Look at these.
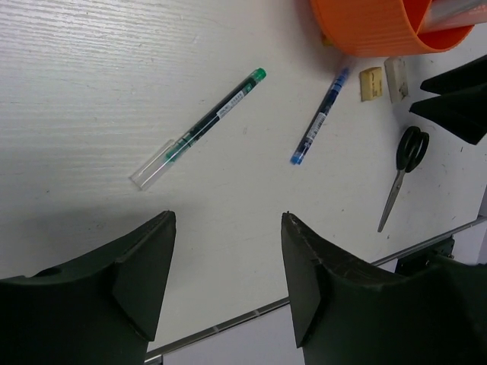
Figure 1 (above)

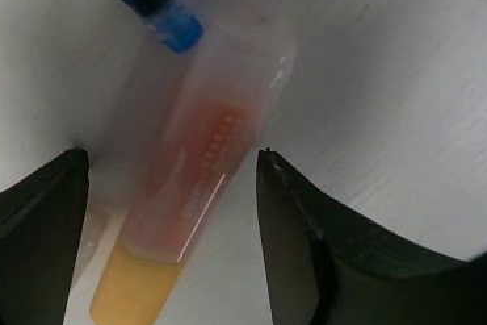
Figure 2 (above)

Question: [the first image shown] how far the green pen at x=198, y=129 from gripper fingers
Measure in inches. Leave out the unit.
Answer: 4.3

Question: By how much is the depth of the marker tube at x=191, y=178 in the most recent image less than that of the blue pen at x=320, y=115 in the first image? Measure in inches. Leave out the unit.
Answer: 6.5

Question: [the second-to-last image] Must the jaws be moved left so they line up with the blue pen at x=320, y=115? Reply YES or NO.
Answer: NO.

